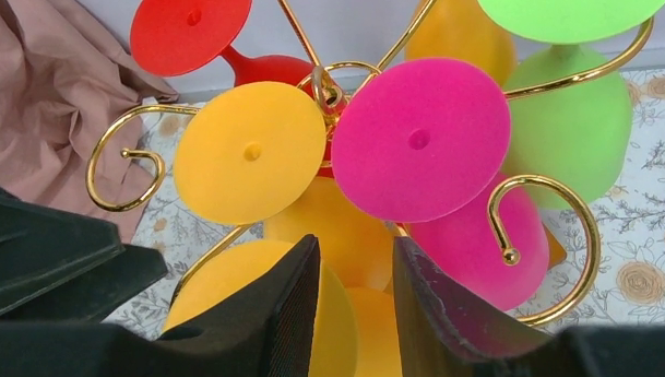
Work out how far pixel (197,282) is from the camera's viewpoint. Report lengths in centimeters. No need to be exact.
18 cm from the camera.

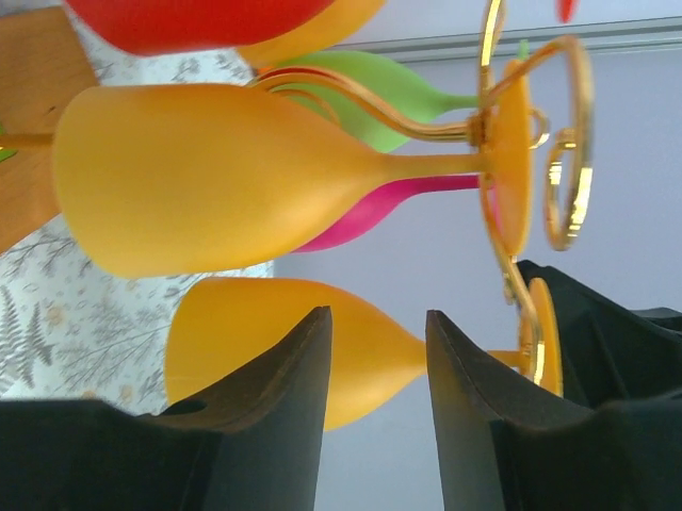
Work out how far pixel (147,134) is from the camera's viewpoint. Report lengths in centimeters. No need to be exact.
18 cm from the camera.

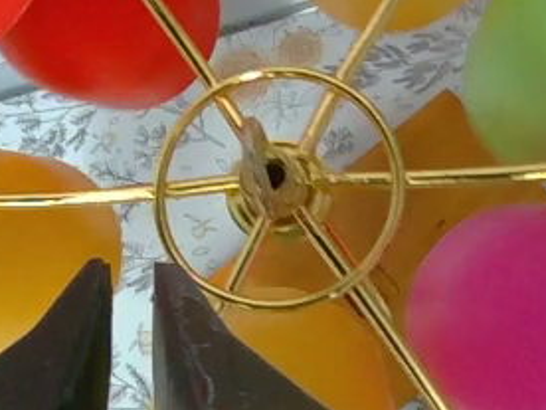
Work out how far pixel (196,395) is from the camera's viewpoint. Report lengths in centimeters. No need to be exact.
9 cm from the camera.

